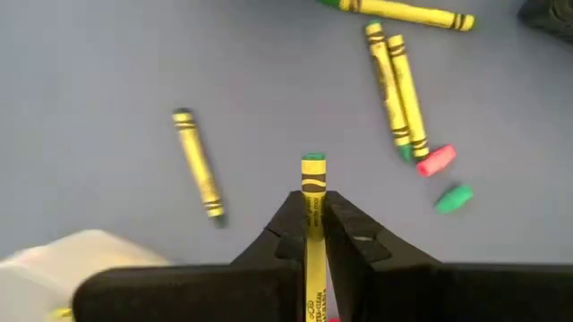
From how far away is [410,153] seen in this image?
0.192m

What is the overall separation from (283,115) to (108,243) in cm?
16.4

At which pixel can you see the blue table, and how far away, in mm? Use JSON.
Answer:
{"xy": [135, 63], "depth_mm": 198}

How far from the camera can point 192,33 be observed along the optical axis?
0.625ft

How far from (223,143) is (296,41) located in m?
0.084

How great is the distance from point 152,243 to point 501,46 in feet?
0.910

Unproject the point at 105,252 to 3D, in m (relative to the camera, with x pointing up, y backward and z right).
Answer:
(-0.065, -0.209, -0.130)

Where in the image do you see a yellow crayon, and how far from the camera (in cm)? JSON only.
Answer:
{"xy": [312, 234], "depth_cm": 9.9}

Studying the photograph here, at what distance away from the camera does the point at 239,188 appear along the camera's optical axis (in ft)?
0.696

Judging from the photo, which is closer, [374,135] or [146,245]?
[374,135]

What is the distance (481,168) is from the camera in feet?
0.637

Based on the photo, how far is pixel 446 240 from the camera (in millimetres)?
208

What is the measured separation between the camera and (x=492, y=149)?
0.626 ft

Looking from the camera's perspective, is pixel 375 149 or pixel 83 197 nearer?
pixel 375 149

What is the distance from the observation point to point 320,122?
7.73 inches

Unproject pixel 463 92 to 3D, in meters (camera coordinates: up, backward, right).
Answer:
(0.044, -0.184, 0.113)

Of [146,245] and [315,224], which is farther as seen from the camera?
[146,245]

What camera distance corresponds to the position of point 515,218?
20.0 cm

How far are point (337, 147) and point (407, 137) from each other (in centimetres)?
4.6
